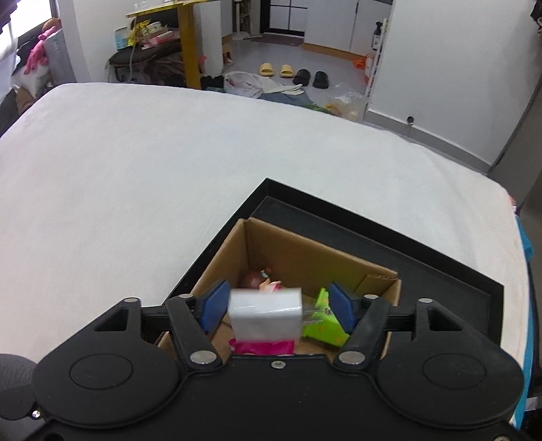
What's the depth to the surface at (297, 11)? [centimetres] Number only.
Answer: 227.3
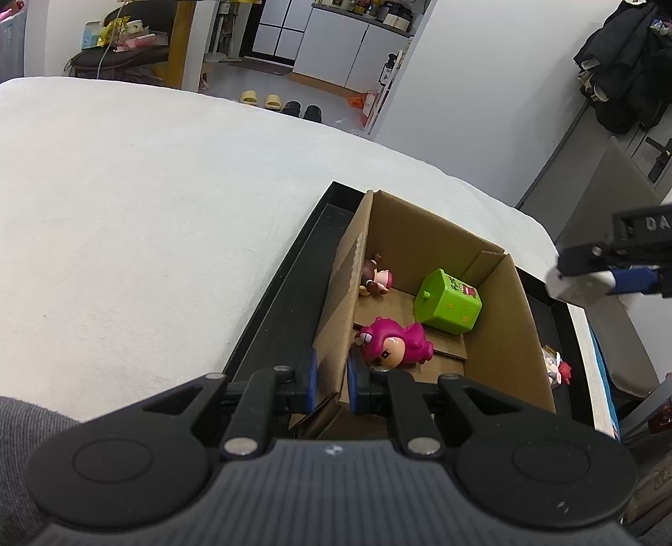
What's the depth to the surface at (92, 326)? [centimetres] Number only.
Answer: 20.2
